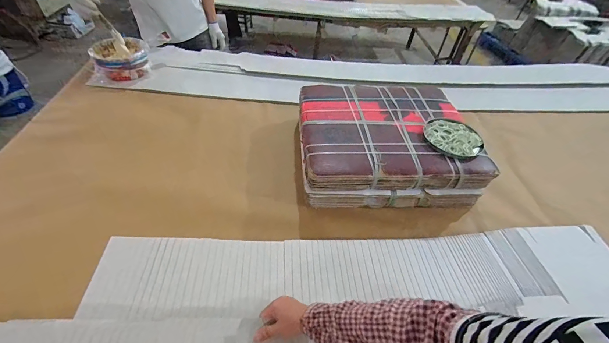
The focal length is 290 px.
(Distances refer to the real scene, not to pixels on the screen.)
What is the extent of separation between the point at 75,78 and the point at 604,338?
5.021 feet

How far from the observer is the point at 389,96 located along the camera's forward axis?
0.999m

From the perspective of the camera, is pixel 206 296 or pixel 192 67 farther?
pixel 192 67

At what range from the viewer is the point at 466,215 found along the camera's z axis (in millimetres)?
839

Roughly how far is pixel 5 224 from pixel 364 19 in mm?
2492

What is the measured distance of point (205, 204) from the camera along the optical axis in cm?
82.4

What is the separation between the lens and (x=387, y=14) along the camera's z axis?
2.372 meters

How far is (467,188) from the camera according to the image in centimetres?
79.4

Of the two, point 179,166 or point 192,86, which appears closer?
point 179,166

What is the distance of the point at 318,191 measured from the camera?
0.768 m

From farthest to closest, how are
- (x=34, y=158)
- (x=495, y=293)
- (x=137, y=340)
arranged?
(x=34, y=158) → (x=495, y=293) → (x=137, y=340)

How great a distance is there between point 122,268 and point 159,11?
125.0 centimetres

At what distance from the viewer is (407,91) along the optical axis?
3.400 feet

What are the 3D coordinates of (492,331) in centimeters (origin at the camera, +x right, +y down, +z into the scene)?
(19.0, 16.1, 28.8)

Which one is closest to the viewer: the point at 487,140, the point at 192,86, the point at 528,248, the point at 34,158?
the point at 528,248

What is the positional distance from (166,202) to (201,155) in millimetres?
167

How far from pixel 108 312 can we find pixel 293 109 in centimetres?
89.5

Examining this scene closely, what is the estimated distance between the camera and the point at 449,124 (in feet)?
2.891

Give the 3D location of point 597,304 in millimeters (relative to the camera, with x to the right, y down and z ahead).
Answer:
(671, 306, 655)

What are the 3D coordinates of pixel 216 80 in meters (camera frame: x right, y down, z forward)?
(-0.401, -0.411, 1.294)

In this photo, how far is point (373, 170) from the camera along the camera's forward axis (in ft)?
2.437

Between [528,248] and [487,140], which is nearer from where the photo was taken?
[528,248]

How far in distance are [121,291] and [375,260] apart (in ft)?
1.913
